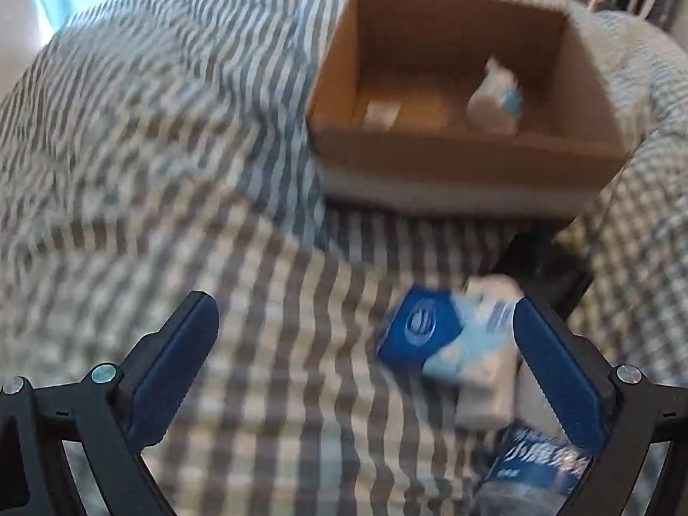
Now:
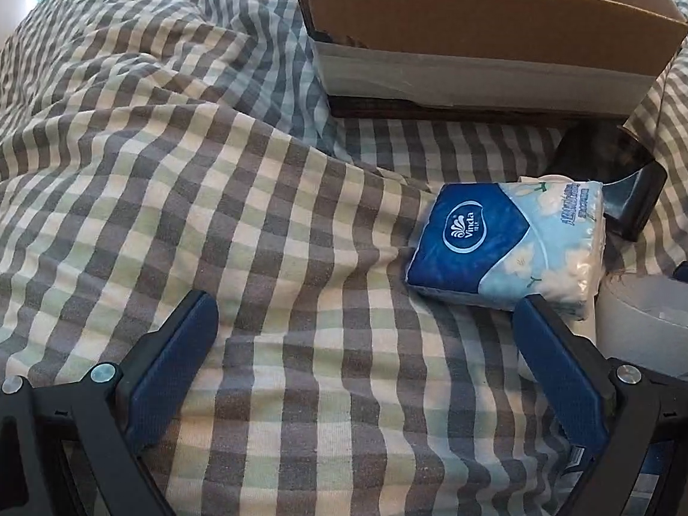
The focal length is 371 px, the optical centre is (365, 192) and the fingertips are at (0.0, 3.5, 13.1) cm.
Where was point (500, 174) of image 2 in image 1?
[458, 271]
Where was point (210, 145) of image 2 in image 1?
[239, 247]
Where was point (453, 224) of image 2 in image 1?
[413, 319]
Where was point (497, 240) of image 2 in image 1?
[440, 336]
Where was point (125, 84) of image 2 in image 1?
[169, 188]
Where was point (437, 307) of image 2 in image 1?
[399, 372]
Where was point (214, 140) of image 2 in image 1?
[242, 242]
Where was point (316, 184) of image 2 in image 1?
[316, 279]
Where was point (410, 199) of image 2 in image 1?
[383, 293]
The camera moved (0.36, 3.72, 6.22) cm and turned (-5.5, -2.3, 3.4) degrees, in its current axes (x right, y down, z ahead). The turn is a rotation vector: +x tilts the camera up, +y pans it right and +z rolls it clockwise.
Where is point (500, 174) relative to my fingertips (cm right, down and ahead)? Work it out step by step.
Same point in image 1: (458, 271)
Lens distortion: too large to triangulate
Depth by eye ~ 20.8 cm
Right of the camera ~ 8.0 cm
Down from the camera ~ -1.1 cm
From the fingertips = (right, down, depth) - fingertips = (8.0, -1.1, 20.8) - (0.0, 3.5, 13.1) = (8.0, -4.6, 7.7) cm
Between the fingers? no
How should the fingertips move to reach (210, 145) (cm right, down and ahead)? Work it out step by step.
Same point in image 1: (239, 247)
Lens distortion: too large to triangulate
Depth by eye ~ 15.1 cm
Right of the camera ~ -6.8 cm
Down from the camera ~ -2.0 cm
From the fingertips = (right, down, depth) - fingertips = (-6.8, -2.0, 15.1) - (0.0, 3.5, 13.1) = (-6.8, -5.5, 2.0) cm
Between the fingers? no
